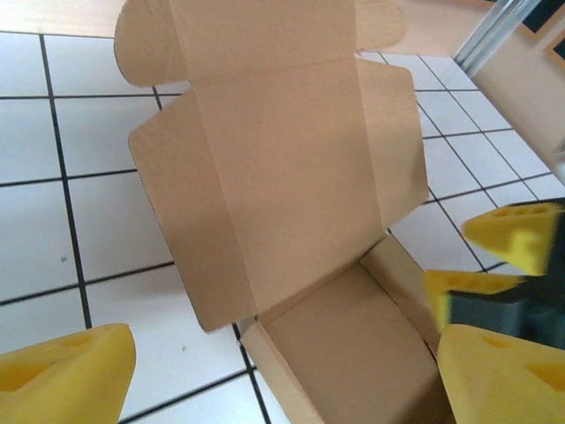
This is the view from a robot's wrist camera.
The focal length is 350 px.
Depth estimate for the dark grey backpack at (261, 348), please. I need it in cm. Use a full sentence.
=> I can't see the dark grey backpack here.
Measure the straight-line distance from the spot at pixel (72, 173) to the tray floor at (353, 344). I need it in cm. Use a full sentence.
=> Going straight from the spot at pixel (72, 173) to the tray floor at (353, 344) covers 28.6 cm.
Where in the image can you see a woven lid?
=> I can't find the woven lid in this picture.
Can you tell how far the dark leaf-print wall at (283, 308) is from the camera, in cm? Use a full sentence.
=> The camera can't see the dark leaf-print wall from here.
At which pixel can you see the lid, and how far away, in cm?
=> (282, 168), 23.1 cm
